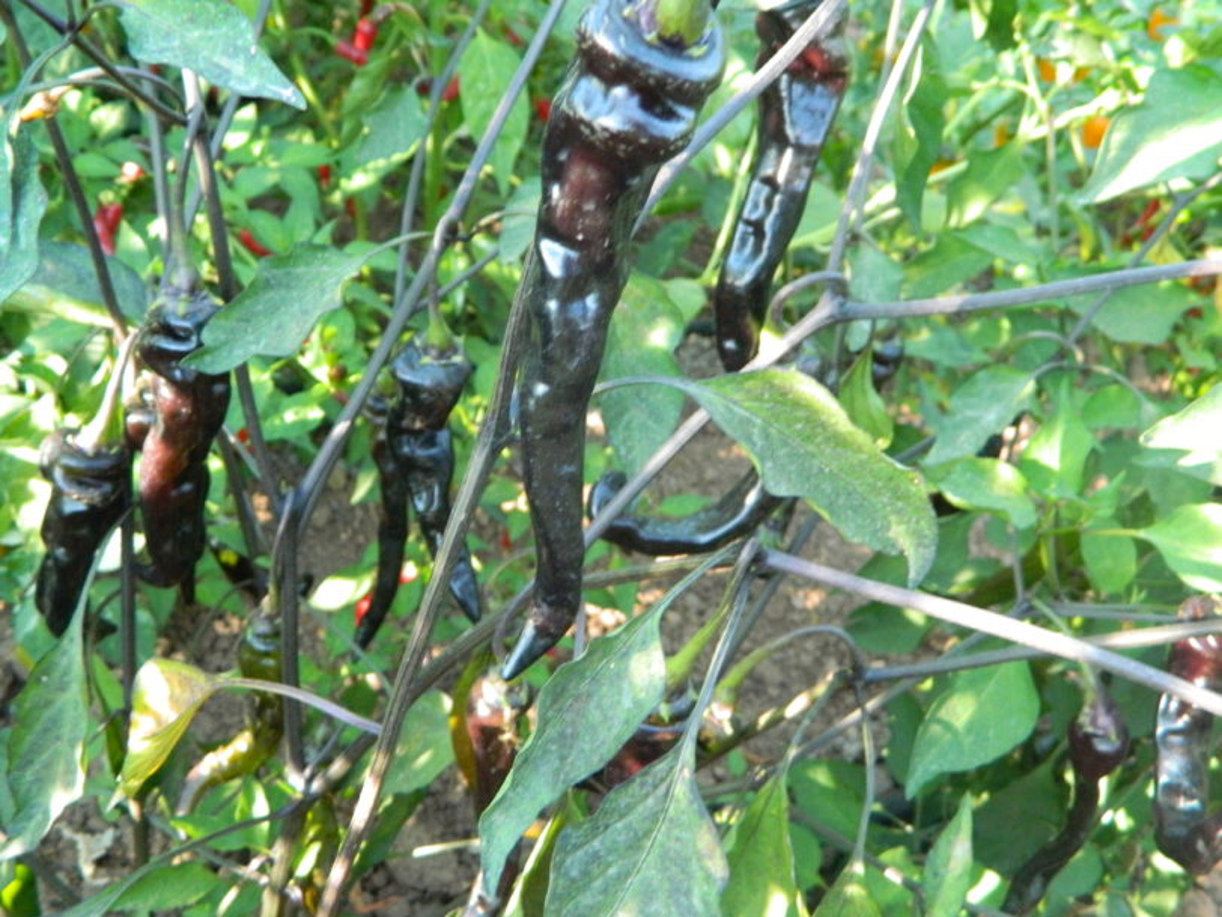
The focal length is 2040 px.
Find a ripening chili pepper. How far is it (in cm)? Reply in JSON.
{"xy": [178, 434], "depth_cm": 57.0}
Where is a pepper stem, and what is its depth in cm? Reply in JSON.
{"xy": [107, 410], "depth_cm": 56.8}
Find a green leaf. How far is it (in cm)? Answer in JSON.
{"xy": [577, 729], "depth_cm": 48.9}
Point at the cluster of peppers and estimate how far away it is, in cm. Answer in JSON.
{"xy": [419, 472], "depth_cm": 62.1}
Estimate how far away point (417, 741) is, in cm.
64.5
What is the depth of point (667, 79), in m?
0.422
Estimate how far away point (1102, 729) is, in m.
0.603
